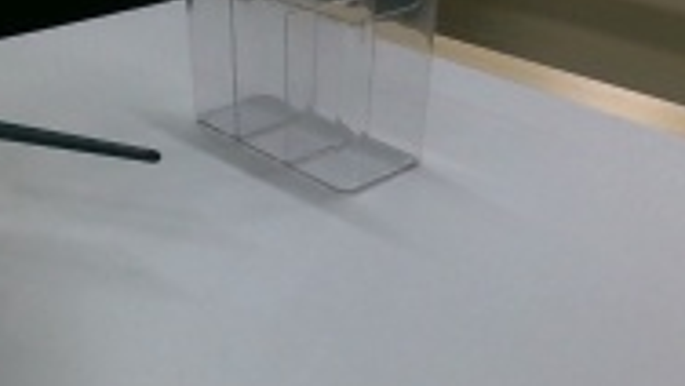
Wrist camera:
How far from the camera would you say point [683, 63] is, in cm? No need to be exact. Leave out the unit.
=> 150
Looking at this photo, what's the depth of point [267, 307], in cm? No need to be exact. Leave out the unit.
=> 30
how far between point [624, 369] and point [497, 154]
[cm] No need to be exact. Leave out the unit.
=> 17
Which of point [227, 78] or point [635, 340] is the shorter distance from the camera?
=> point [635, 340]
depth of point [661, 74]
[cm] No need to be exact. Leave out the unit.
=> 153
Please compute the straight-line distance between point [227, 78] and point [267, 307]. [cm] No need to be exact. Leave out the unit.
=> 16
